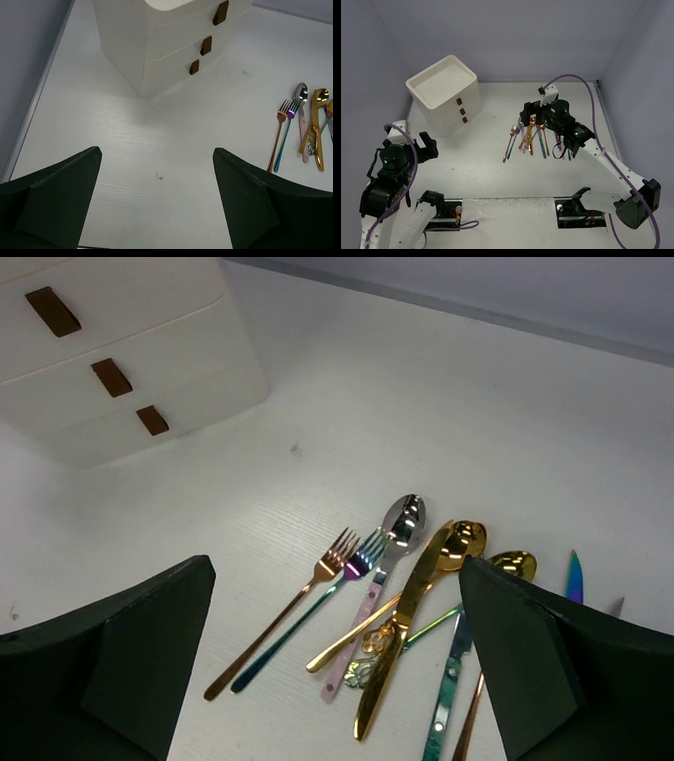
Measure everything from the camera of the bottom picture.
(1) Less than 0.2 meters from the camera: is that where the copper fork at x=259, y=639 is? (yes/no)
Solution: no
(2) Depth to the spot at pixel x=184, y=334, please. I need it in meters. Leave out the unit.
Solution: 0.388
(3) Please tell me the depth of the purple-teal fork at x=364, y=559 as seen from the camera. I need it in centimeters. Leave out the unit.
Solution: 41.6
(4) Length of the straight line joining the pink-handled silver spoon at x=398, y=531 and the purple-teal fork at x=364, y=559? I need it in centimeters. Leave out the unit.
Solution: 4.5
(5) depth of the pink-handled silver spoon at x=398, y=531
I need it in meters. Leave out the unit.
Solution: 0.405
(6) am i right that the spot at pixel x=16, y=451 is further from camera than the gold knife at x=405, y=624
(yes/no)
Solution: yes
